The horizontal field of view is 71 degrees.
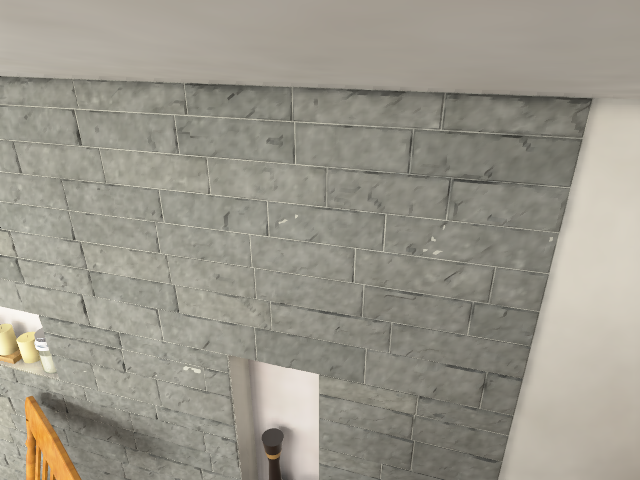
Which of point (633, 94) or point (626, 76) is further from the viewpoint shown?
point (633, 94)

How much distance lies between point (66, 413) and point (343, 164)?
1601mm

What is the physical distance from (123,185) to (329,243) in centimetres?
61.1

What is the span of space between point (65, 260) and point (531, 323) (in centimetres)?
138.6

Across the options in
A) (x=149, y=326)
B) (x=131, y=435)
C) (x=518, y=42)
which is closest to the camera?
(x=518, y=42)

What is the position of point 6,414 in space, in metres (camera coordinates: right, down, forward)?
(-1.369, 0.762, 1.964)

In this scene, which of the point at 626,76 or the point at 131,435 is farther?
the point at 131,435

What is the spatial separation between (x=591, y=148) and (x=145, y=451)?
180.7cm

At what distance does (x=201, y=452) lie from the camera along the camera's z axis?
1661 mm

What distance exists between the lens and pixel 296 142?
1.056m

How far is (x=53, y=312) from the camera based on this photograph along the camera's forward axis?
1.571 meters

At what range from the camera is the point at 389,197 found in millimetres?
1044

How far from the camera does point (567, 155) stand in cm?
89.7

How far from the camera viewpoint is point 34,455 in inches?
70.81

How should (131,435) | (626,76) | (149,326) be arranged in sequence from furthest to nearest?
1. (131,435)
2. (149,326)
3. (626,76)

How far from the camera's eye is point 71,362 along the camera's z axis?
1.666 metres

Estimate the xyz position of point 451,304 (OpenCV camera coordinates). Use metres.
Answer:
(0.323, 0.158, 1.103)

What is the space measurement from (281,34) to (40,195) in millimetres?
1206

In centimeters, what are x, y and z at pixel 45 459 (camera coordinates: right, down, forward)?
(-101.4, 81.1, 166.1)

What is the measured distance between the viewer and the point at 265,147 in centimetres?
107.9

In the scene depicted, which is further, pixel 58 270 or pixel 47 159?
pixel 58 270

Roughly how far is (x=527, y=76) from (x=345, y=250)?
1.963ft

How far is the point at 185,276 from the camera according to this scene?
1324mm
